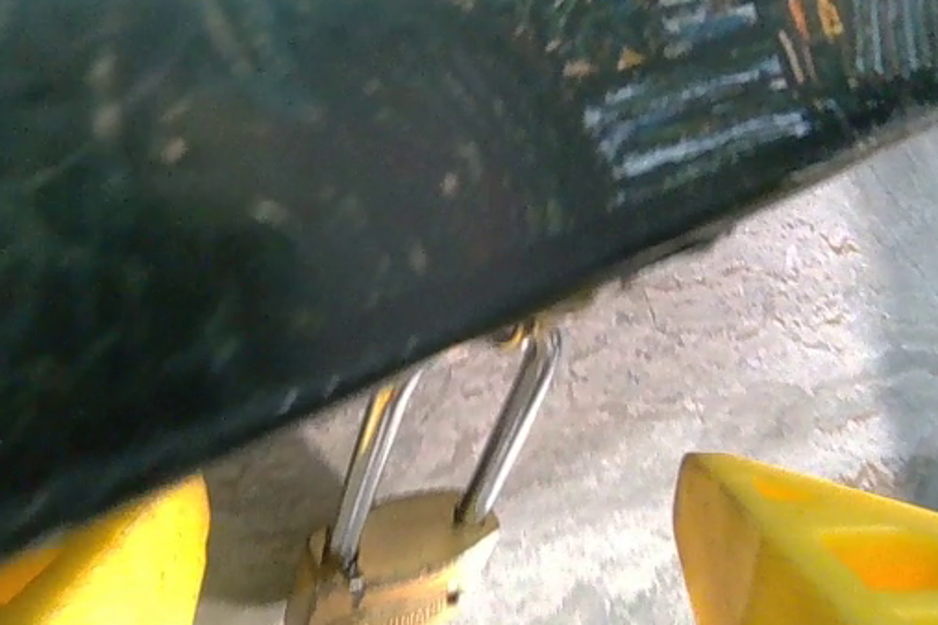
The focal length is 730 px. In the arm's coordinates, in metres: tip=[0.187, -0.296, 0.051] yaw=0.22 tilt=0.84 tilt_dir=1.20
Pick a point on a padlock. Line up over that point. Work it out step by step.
Padlock: at (387, 574)
Where the gripper would land: (318, 465)
Offset right in the image ≈ -0.003 m
Offset up in the image ≈ -0.010 m
Image right, in the arm's axes = (cos(yaw), sin(yaw)) = (cos(0.22), sin(0.22)) = (0.976, 0.218)
Image up, in the arm's axes = (-sin(yaw), cos(yaw)) = (-0.218, 0.976)
Move = offset right · image right + offset up · image up = -0.003 · (0.976, 0.218) + (-0.010) · (-0.218, 0.976) = (-0.001, -0.010) m
Goal = tip + move = (0.187, -0.296) + (-0.001, -0.010) = (0.186, -0.306) m
Length of the move = √((-0.001)² + (-0.010)²) = 0.010 m
Lined up before the move (within 0.02 m)? 0.010 < 0.02, so yes
